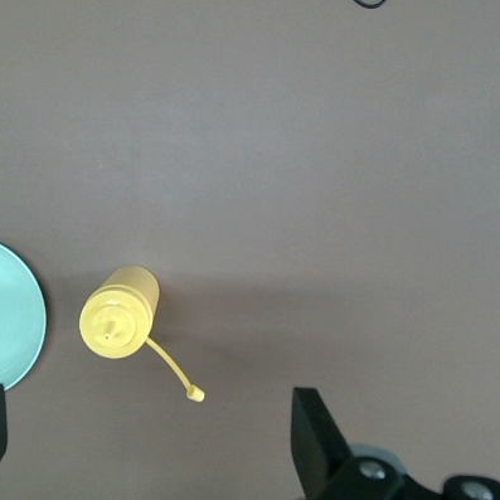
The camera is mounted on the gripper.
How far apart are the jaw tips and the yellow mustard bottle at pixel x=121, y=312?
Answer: 10.3 inches.
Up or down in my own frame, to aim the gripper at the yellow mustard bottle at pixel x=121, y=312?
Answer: Down.
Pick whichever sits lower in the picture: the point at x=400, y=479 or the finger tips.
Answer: The point at x=400, y=479.
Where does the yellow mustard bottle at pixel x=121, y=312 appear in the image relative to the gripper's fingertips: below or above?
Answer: Above.
